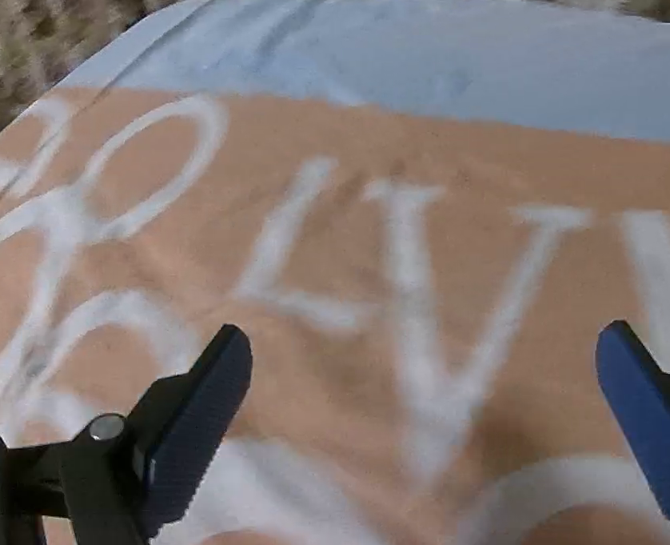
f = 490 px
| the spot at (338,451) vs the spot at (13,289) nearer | the spot at (338,451) |
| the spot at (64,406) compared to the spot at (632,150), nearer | the spot at (64,406) |
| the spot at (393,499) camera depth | 0.157 metres |
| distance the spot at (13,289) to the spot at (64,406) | 0.096 metres |
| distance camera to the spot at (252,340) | 0.210 metres |
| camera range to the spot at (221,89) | 0.366 metres |
